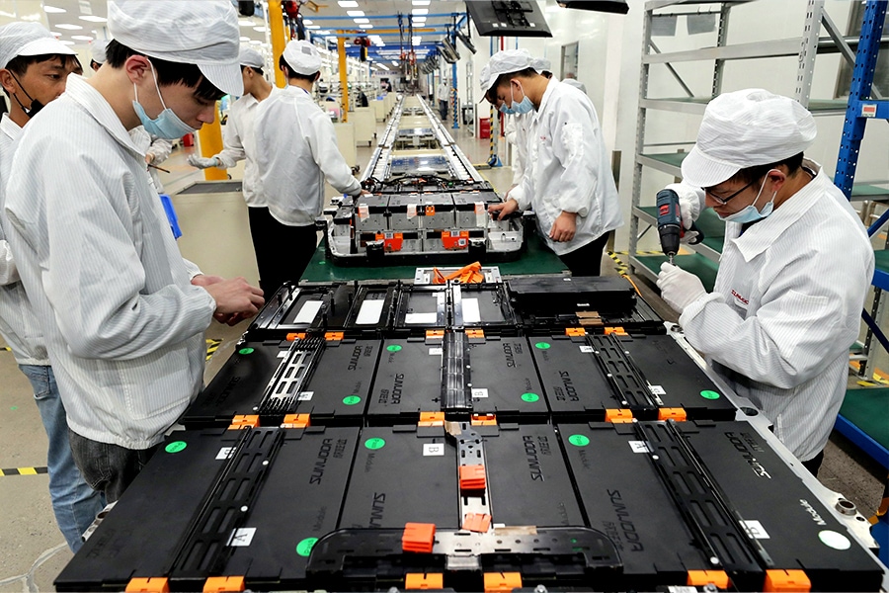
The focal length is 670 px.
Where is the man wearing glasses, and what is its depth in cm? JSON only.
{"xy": [773, 267], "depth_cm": 150.6}
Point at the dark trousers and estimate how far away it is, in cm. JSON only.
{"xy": [108, 464], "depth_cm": 140.9}
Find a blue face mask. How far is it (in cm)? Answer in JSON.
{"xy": [164, 120], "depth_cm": 131.9}
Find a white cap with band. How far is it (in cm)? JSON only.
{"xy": [747, 135], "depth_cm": 145.5}
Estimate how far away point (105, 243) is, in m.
1.18
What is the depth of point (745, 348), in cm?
146.0
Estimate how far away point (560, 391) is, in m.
1.48
